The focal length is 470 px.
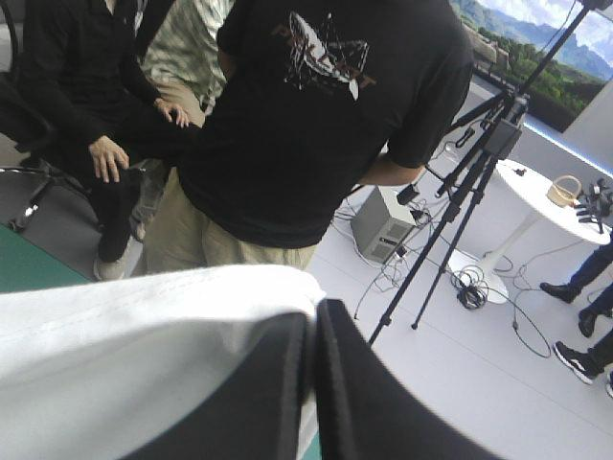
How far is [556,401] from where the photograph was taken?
238.9 centimetres

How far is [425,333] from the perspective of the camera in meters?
2.344

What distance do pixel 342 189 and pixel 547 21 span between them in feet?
10.329

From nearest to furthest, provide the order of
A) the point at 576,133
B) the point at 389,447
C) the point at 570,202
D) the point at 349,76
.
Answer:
the point at 389,447 → the point at 349,76 → the point at 570,202 → the point at 576,133

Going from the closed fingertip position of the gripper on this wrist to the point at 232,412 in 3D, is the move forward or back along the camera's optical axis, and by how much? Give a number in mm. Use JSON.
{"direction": "back", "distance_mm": 52}

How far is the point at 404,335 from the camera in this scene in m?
2.251

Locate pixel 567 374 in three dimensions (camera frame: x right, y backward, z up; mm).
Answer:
(1445, -2635, -918)

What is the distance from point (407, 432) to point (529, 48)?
3.876 meters

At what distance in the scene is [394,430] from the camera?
0.066m

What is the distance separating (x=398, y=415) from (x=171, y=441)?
0.032 m

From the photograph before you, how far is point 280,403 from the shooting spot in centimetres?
7.3

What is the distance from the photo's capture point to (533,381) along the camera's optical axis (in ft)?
7.995

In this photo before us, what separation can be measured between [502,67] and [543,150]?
0.738m

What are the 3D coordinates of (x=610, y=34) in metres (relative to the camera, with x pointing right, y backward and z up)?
(2.113, -3.302, 1.204)

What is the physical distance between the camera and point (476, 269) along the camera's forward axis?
300.9cm

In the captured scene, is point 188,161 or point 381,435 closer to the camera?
point 381,435

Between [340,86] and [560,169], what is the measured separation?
349.9 cm

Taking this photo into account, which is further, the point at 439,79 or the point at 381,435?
the point at 439,79

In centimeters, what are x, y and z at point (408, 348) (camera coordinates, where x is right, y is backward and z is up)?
(47.6, -219.7, -65.0)

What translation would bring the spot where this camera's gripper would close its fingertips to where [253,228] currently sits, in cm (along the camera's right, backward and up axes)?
(-10.7, -83.7, -1.0)

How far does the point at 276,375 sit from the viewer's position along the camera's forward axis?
0.082 meters

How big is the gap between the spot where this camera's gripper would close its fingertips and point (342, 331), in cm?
2.5

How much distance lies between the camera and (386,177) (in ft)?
3.090

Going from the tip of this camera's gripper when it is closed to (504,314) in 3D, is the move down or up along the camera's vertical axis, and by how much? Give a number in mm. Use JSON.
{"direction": "down", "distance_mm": 606}

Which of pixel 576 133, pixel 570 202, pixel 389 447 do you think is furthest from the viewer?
pixel 576 133

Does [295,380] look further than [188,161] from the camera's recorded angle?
No

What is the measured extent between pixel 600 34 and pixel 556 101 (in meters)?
0.513
